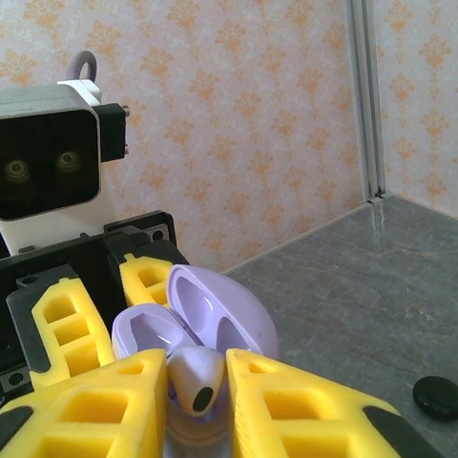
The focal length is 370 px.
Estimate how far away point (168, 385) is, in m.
0.092
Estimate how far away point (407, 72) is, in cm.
68.4
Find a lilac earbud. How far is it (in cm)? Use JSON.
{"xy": [194, 377], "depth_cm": 8.7}
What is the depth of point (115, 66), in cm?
62.7
